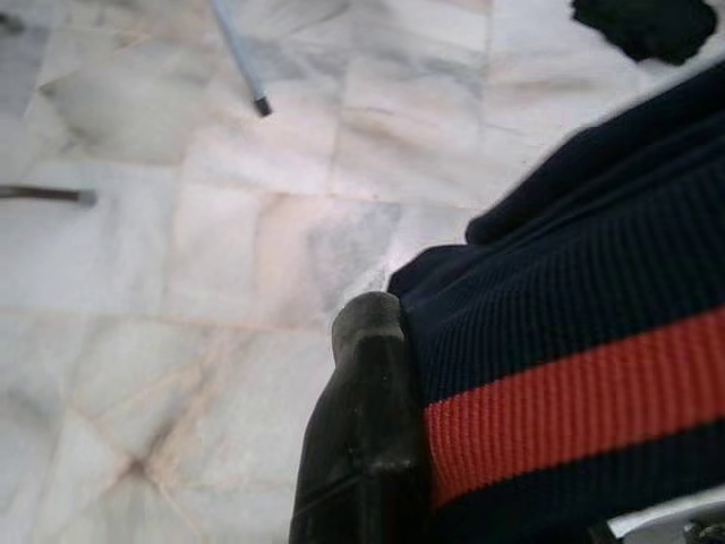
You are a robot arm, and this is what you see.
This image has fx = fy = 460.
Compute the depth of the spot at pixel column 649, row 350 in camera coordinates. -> The camera is 2.4 in from the spot at pixel column 649, row 350.
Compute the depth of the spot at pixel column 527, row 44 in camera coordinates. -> The camera is 38.3 in from the spot at pixel column 527, row 44.
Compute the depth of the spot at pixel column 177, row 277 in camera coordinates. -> The camera is 30.4 in from the spot at pixel column 177, row 277.
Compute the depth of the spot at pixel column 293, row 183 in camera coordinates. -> The camera is 33.0 in from the spot at pixel column 293, row 183.
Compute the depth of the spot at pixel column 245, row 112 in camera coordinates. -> The camera is 34.7 in from the spot at pixel column 245, row 112.
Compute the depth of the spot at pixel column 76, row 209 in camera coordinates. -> The camera is 31.9 in from the spot at pixel column 76, row 209.
